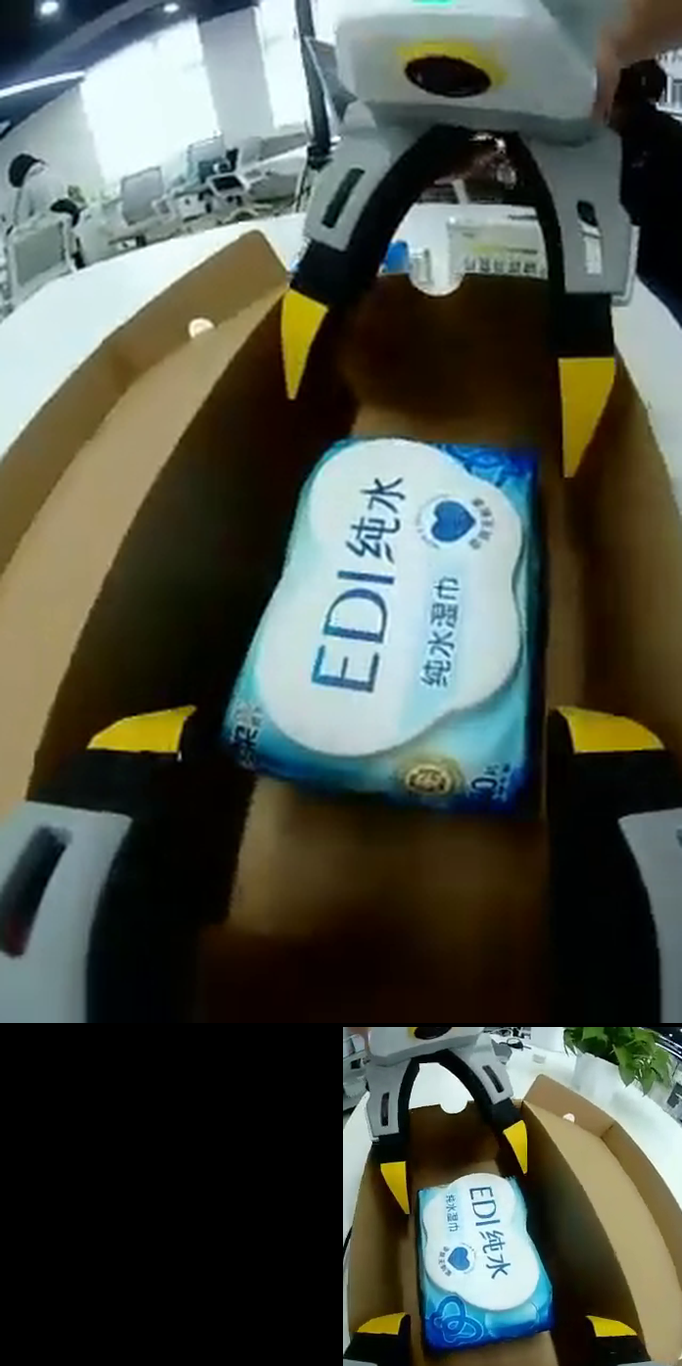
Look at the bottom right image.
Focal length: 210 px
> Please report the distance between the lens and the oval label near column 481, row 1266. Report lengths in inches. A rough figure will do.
The camera is 5 inches from the oval label near column 481, row 1266.
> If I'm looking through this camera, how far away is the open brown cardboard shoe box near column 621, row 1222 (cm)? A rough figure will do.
It's about 14 centimetres away.
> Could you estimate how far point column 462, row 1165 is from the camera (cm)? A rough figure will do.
Depth: 25 centimetres.
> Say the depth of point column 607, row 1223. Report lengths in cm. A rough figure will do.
About 13 centimetres.
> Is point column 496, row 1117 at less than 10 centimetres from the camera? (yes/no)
No.
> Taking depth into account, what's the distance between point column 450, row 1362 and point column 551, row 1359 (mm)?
Roughly 87 millimetres in a straight line.
